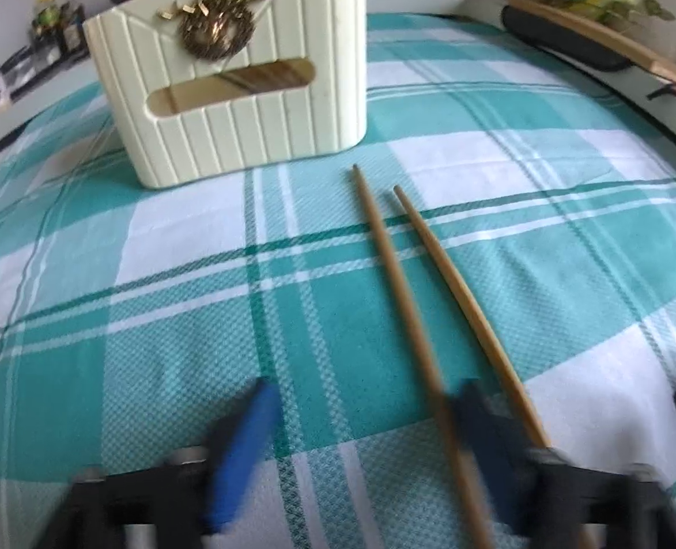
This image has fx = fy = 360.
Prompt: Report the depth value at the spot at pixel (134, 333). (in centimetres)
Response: The z-distance from the camera to the spot at pixel (134, 333) is 14 cm.

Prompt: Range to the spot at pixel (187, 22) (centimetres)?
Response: The spot at pixel (187, 22) is at a depth of 13 cm.

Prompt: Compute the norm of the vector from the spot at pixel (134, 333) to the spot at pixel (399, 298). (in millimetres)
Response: The actual distance between the spot at pixel (134, 333) and the spot at pixel (399, 298) is close to 120 mm.

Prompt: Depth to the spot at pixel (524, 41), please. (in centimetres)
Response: The range from the camera to the spot at pixel (524, 41) is 43 cm.

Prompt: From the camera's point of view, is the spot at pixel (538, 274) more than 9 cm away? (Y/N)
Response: Y

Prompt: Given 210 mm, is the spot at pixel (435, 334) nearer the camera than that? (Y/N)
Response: Y

